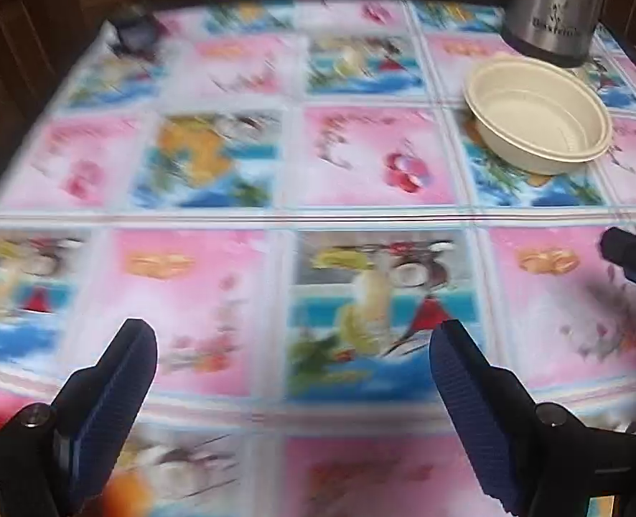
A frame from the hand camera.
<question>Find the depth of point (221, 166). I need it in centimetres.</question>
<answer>~34.1 centimetres</answer>
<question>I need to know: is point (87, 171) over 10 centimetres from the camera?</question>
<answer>yes</answer>
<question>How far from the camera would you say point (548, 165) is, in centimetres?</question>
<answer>~30.3 centimetres</answer>
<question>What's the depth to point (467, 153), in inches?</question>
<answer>~13.4 inches</answer>
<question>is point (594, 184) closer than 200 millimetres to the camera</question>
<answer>no</answer>
